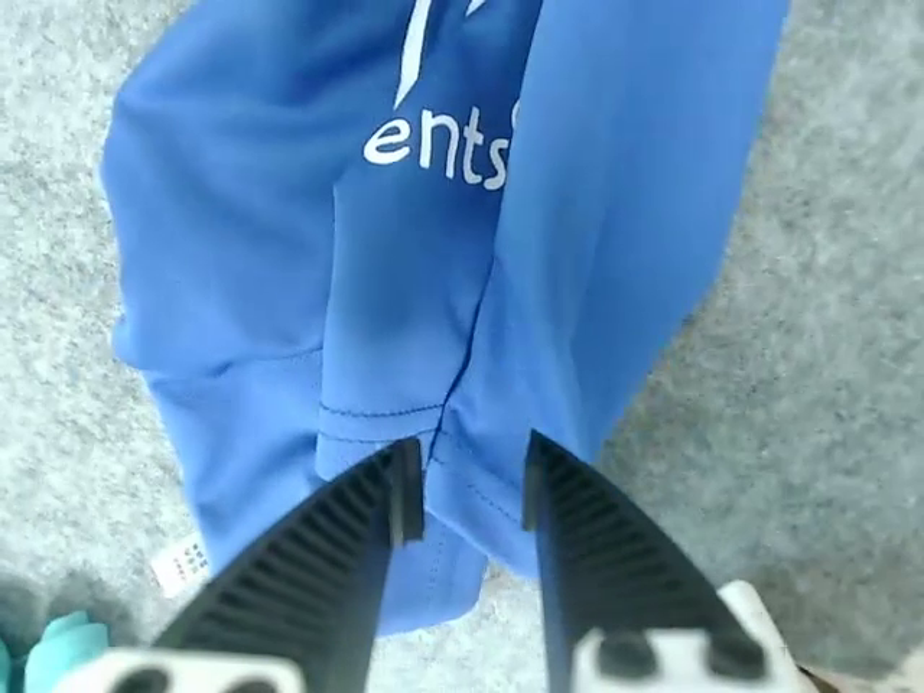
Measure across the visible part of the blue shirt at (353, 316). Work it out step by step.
True span ~ 15.1 cm
Endpoints: (123, 316), (683, 316)
Apparent span = 683 - 123 = 560 px
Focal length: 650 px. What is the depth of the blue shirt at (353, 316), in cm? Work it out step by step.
Distance = focal length * true span / apparent span = 650 * 15.1 / 560 = 17.5 cm
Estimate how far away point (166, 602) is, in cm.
23.2
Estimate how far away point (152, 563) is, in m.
0.228
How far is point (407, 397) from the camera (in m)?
0.175
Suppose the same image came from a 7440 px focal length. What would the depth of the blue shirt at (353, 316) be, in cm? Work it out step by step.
Distance = focal length * true span / apparent span = 7440 * 15.1 / 560 = 200.6 cm
